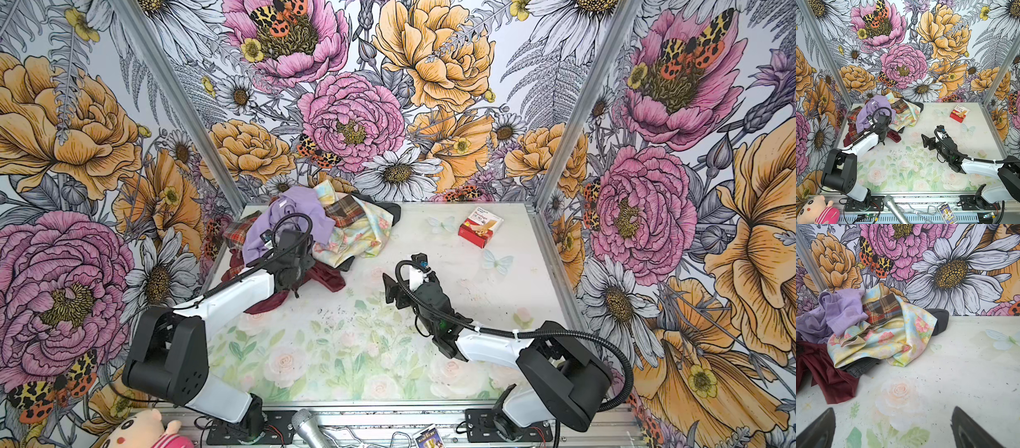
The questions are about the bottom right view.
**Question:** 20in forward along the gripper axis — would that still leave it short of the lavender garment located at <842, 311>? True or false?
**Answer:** False

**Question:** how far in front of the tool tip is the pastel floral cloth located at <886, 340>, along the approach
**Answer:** 9.8in

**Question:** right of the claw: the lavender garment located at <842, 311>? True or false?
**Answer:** False

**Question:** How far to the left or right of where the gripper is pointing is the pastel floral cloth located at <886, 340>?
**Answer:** Left: 0.6in

